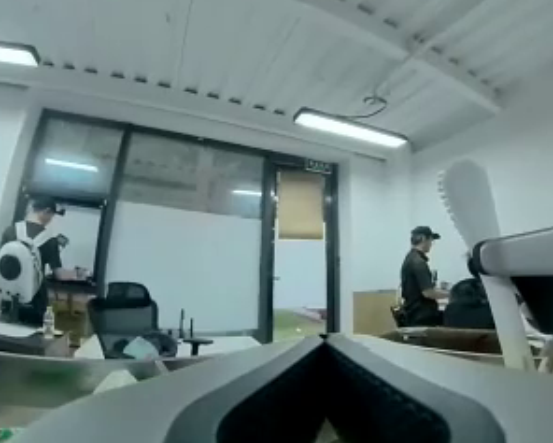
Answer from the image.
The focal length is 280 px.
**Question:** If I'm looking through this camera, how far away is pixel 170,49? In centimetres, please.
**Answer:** 215.0 centimetres.

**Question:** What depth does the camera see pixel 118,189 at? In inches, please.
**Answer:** 108.7 inches.

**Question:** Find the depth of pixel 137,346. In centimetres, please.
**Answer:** 140.7 centimetres.

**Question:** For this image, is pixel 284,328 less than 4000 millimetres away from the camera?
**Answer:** Yes.

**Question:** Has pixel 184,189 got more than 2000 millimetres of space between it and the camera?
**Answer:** Yes.

